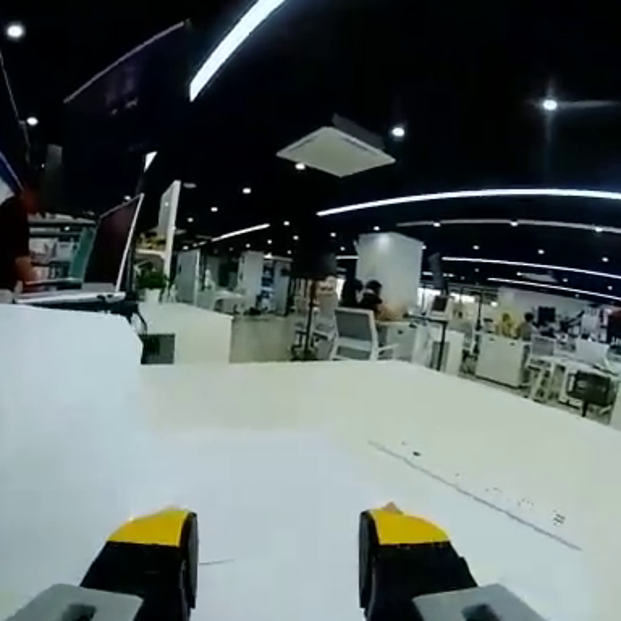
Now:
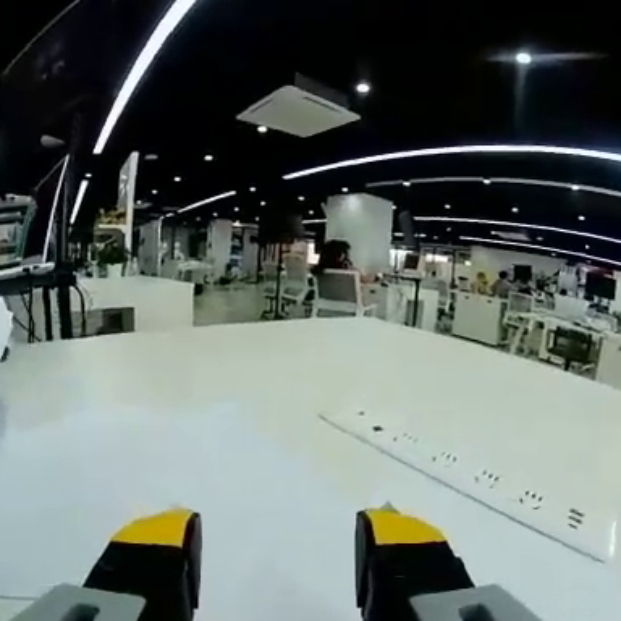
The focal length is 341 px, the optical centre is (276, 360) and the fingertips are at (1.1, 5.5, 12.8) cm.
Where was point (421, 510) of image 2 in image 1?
[424, 512]
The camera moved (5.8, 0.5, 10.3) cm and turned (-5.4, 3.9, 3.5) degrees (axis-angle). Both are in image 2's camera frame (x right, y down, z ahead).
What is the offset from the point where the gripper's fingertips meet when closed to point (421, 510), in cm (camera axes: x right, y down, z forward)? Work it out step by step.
Same point in image 1: (424, 512)
Lens distortion: too large to triangulate
Estimated depth ≈ 19.2 cm
Right of the camera ≈ 9.4 cm
Down from the camera ≈ 9.8 cm
From the fingertips = (right, down, depth) - fingertips = (9.4, 9.8, 19.2) - (1.1, 5.5, 12.8) = (8.3, 4.3, 6.4) cm
Between the fingers? no
